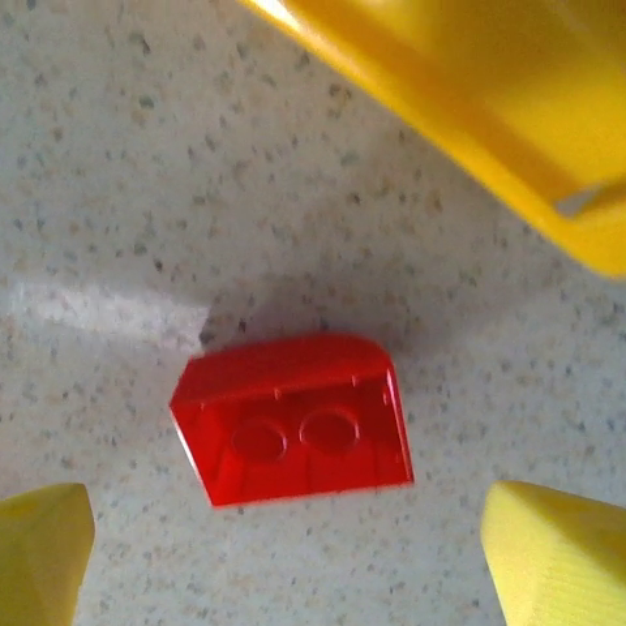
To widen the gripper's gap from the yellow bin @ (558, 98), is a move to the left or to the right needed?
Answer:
left
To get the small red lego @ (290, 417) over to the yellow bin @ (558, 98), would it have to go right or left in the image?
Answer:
right
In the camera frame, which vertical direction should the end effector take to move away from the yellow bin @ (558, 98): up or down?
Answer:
down
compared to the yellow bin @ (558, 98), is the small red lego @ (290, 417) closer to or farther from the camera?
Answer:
farther
